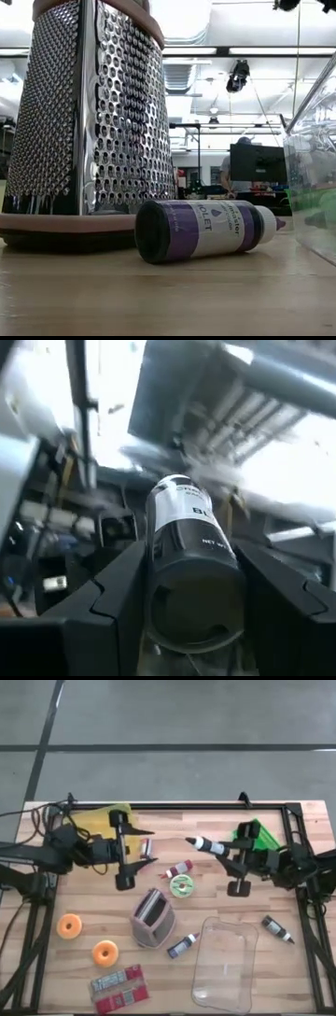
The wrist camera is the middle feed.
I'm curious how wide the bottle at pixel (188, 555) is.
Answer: 25 mm
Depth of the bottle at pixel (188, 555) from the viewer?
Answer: 81 mm
